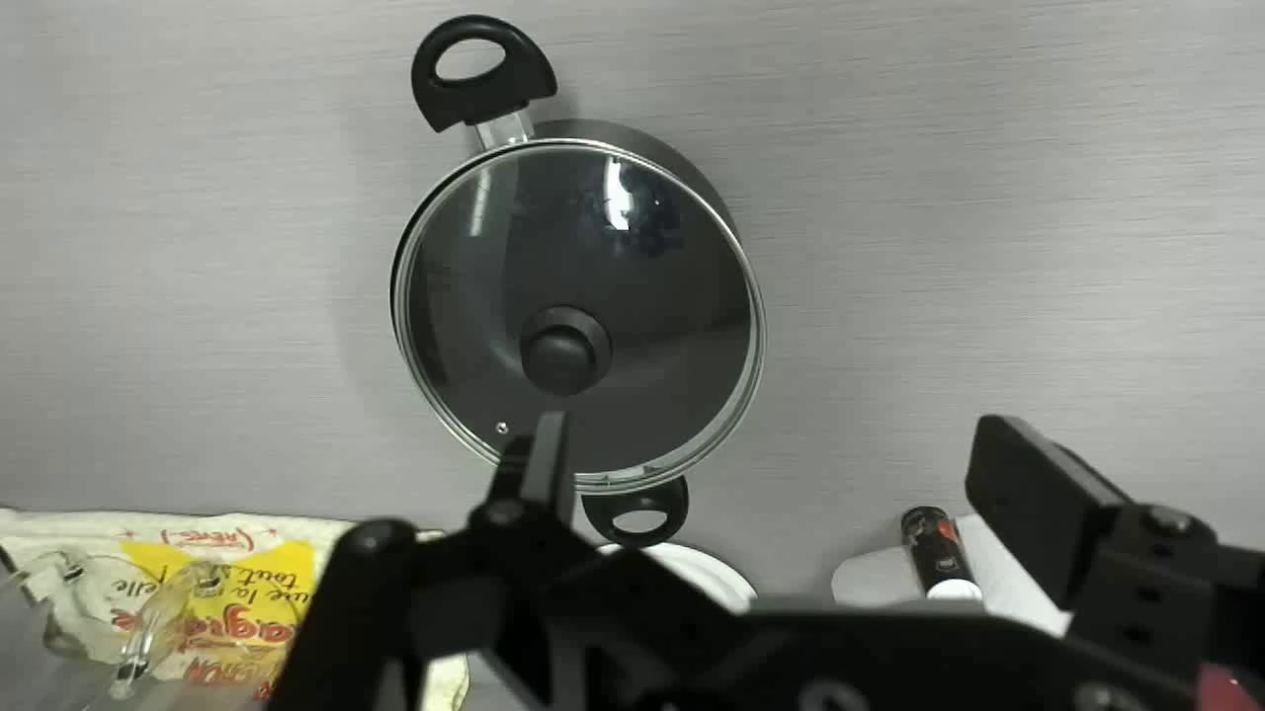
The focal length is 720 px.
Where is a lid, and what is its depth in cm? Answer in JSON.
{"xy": [577, 302], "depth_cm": 46.6}
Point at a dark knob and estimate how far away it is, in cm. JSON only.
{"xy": [564, 342], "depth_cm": 42.6}
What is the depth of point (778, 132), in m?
0.51
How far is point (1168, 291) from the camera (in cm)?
53.6
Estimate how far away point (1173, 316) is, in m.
0.55
